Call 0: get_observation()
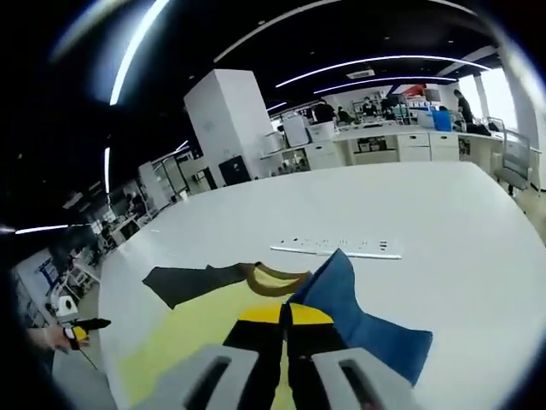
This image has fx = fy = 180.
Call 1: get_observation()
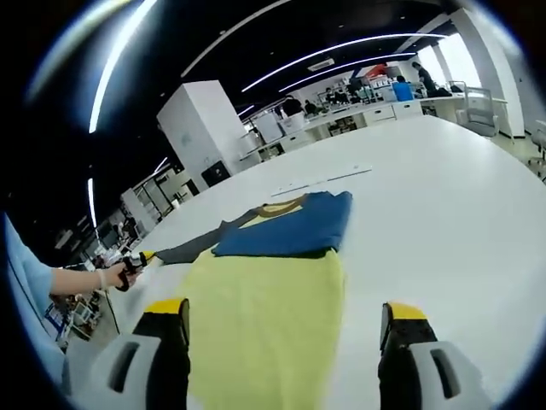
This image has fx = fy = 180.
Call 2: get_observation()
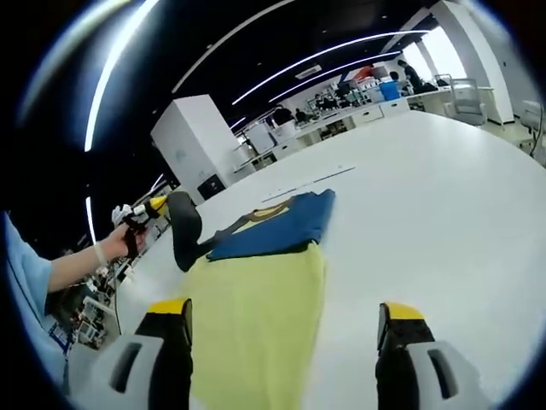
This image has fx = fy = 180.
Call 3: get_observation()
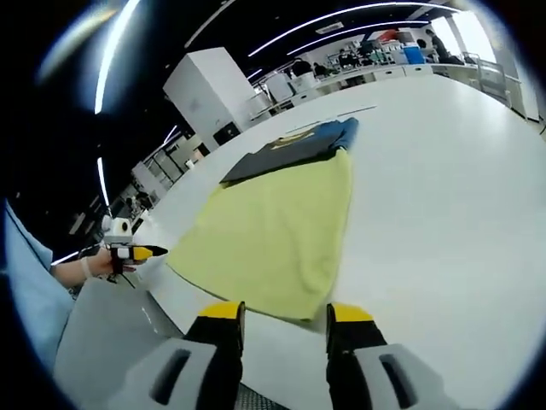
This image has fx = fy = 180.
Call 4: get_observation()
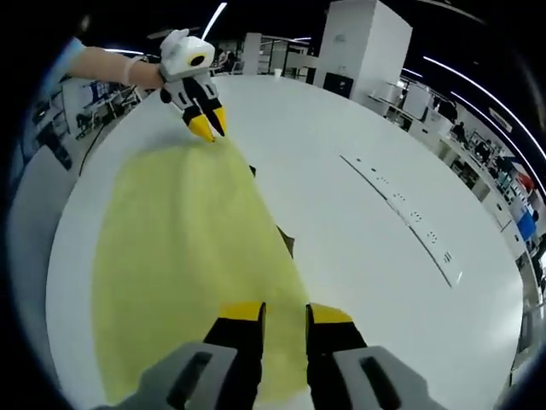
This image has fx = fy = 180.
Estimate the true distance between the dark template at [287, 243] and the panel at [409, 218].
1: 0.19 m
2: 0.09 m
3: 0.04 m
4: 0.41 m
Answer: 1
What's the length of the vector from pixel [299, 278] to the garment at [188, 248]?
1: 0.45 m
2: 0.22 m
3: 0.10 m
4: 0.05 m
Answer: 3
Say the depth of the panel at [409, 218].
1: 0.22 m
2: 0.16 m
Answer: 1
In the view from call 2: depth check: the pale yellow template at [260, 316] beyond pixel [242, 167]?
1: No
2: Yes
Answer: 1
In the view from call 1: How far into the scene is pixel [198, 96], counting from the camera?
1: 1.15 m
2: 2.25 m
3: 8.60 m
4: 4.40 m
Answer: 2
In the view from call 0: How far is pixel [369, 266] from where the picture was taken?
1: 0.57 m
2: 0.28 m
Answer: 2
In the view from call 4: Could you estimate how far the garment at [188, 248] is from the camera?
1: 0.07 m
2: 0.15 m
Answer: 2
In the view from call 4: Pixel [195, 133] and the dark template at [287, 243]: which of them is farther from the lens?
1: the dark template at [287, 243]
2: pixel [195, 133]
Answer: 2
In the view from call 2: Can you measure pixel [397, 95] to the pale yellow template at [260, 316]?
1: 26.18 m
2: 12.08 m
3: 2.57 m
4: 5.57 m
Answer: 3
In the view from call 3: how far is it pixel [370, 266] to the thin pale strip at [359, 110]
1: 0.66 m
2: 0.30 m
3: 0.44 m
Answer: 3
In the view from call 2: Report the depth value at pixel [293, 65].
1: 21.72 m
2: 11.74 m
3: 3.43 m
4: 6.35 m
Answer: 3
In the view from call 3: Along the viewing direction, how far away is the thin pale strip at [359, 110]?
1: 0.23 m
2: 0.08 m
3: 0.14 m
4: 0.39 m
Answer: 4
